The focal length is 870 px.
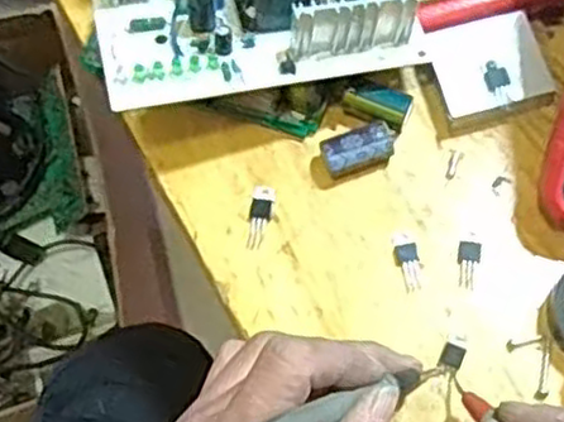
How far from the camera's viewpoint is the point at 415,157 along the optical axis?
41.6 centimetres

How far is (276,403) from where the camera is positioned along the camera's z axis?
0.309 m

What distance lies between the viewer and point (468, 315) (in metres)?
0.388

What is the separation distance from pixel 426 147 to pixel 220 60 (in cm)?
10.6

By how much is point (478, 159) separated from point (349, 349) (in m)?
0.134

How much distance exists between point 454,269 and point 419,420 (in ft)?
0.231

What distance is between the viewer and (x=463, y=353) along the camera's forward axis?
376 mm

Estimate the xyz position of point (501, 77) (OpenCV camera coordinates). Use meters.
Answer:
(0.105, -0.064, 0.406)

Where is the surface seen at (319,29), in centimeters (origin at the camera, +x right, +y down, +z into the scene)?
(1.8, -8.2, 39.3)

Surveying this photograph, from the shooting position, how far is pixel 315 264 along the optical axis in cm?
40.3

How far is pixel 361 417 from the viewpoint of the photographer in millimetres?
322

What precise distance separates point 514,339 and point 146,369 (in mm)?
233

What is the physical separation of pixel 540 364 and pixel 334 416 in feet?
0.361

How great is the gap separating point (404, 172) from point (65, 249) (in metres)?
0.619

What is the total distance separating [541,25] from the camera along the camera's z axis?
0.433 metres

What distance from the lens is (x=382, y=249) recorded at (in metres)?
0.401

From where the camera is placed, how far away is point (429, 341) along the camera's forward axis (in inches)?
15.13

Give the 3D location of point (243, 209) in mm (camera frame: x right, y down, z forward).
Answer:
(-17, -1, 415)
